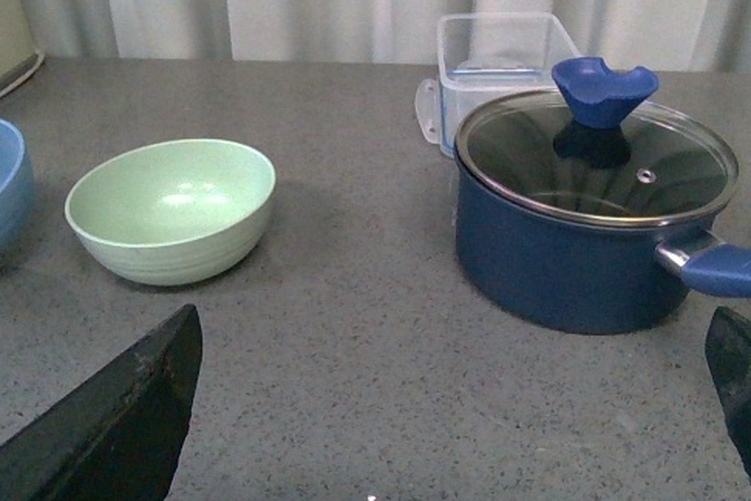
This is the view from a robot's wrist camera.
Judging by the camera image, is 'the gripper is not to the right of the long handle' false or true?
true
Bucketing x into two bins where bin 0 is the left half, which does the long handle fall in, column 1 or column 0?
column 1
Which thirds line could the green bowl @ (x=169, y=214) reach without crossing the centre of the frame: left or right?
left
